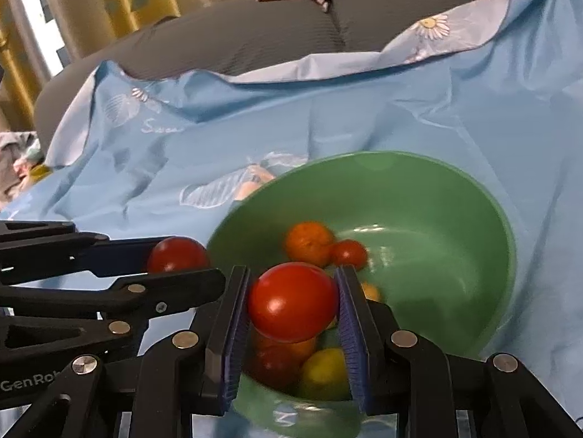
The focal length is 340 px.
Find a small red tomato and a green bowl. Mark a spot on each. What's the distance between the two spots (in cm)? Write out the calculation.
Small red tomato: pixel (350, 253), depth: about 27.2 cm
Green bowl: pixel (412, 159), depth: about 25.8 cm
Offset in the image plane: about 9.0 cm
Depth offset = 27.2 - 25.8 = 1.4 cm
Straight-line distance = sqrt(offset in the image plane^2 + depth offset^2) = sqrt(9.0^2 + 1.4^2) = 9.1 cm
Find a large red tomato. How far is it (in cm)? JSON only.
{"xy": [177, 254], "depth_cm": 15.1}
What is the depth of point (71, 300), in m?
0.091
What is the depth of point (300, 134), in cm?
47.6
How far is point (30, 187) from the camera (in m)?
0.620
